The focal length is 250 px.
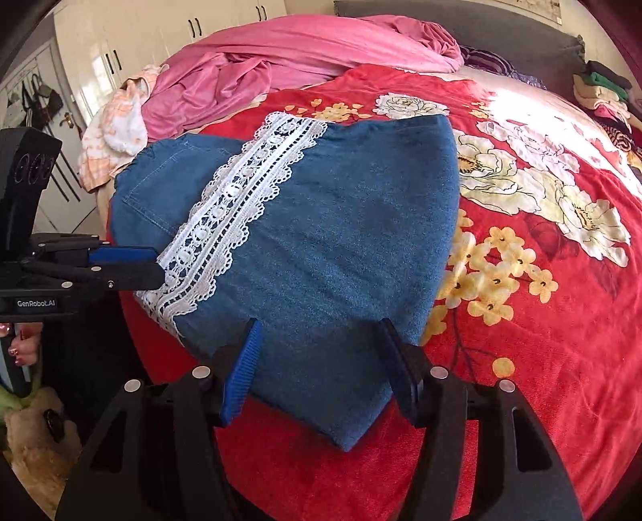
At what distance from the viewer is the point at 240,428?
105 mm

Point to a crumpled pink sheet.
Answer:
[280,52]

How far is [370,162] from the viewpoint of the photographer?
16.2 centimetres

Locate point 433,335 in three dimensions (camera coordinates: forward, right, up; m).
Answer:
(0.106, 0.056, -0.035)

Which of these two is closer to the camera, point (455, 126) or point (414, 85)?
point (455, 126)

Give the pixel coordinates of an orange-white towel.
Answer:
(116, 136)

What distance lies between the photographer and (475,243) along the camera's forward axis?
4.93 inches

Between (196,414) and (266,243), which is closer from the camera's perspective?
(196,414)

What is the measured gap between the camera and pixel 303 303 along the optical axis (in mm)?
120

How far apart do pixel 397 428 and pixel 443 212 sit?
0.380 feet

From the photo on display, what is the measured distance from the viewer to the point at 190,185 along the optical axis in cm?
19.4

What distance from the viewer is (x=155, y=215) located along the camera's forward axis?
0.580 feet

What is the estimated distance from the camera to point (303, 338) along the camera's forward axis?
0.11 meters

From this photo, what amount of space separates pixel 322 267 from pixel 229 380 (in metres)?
0.07

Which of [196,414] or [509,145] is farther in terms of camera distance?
[509,145]

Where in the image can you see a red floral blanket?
(541,320)

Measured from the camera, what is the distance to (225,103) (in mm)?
470

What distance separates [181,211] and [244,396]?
163 mm

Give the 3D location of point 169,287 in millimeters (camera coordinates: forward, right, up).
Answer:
(138, -96, -16)

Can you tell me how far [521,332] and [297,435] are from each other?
0.12 m
